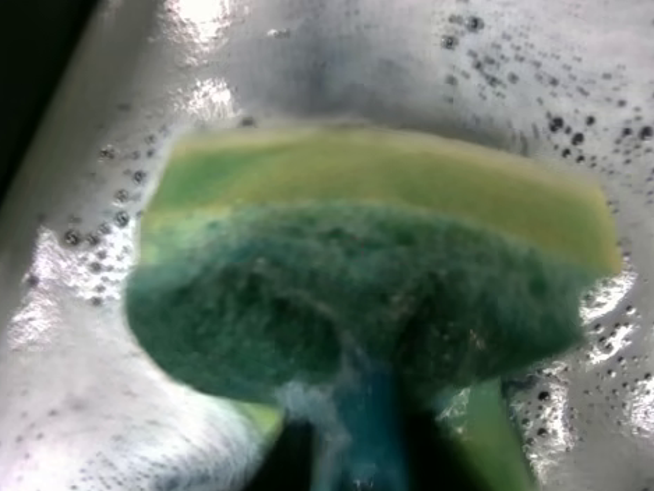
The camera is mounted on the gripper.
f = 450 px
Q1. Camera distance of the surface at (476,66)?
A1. The range from the camera to the surface at (476,66) is 8.0 centimetres.

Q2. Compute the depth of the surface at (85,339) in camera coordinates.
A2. The surface at (85,339) has a depth from the camera of 9.5 centimetres.

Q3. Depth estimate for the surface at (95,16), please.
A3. From where the picture was taken, the surface at (95,16) is about 8.2 centimetres away.

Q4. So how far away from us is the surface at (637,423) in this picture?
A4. The depth of the surface at (637,423) is 9.7 centimetres.

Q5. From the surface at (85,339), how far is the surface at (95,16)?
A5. The direct distance between the surface at (85,339) and the surface at (95,16) works out to 6.1 centimetres.

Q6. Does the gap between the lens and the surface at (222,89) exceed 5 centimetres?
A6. yes

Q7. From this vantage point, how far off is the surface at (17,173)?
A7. From the lens, the surface at (17,173) is about 8.9 centimetres away.

